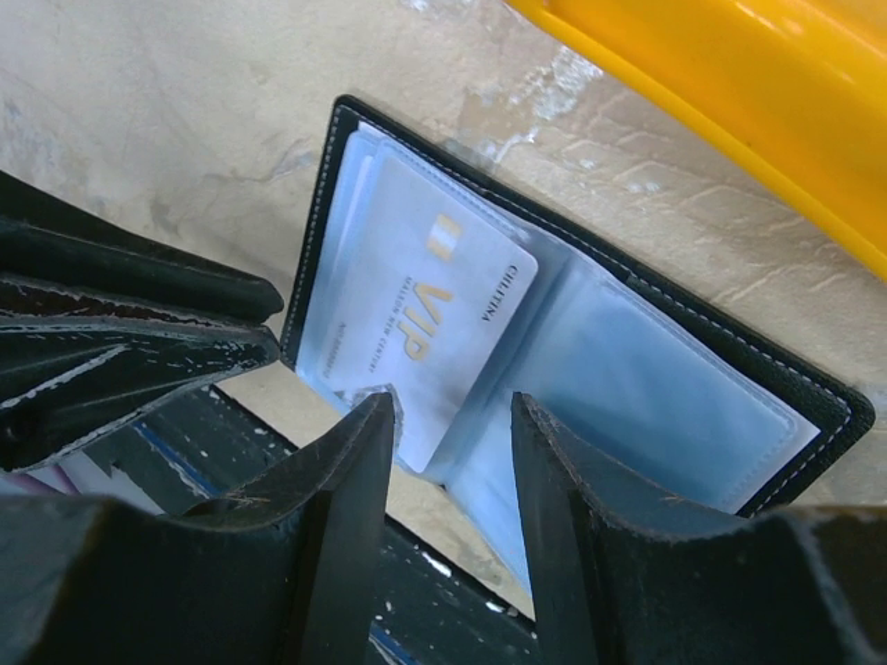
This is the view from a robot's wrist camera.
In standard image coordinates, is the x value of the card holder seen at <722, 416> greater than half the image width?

Yes

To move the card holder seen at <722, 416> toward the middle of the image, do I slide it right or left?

Left

